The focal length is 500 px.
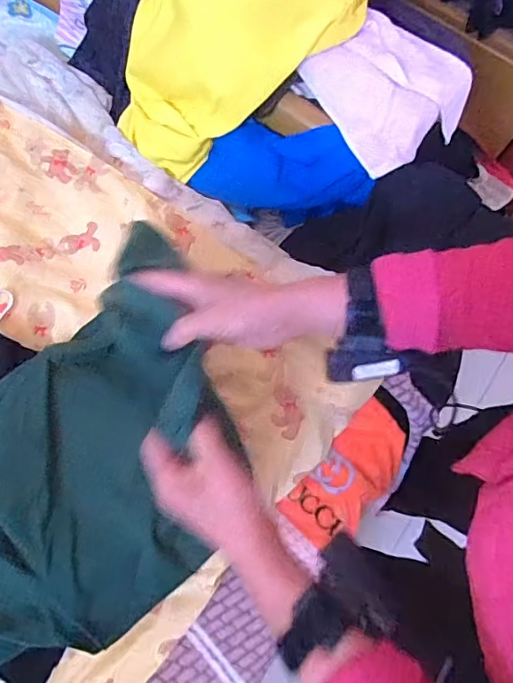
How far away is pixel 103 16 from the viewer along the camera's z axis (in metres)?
0.781

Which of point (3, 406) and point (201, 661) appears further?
point (201, 661)

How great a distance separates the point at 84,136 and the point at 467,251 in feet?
2.267

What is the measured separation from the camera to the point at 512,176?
1.379m

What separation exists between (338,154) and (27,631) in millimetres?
734

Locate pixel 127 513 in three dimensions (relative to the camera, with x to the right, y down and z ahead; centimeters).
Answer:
(-16.7, 21.3, 66.4)

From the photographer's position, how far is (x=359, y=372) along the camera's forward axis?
45.7cm

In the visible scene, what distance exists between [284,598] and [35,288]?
553 mm

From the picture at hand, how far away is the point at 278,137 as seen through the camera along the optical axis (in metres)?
0.768

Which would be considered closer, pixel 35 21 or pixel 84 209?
pixel 84 209

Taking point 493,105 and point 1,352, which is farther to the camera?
point 493,105

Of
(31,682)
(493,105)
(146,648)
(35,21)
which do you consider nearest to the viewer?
(31,682)

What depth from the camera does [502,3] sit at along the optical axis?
108.5 centimetres

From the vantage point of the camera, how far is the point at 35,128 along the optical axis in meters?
0.775

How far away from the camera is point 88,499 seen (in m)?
0.652

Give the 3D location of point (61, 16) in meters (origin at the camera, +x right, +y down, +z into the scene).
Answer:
(-0.370, -0.619, 0.856)

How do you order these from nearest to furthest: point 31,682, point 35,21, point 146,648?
point 31,682 → point 146,648 → point 35,21

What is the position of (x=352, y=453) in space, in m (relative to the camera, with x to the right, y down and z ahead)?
(0.139, 0.158, 0.785)

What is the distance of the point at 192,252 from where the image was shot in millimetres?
727

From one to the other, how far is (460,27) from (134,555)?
1272 millimetres

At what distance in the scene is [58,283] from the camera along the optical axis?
73.8cm

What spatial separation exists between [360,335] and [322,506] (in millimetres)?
410

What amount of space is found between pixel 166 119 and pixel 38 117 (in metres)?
0.223
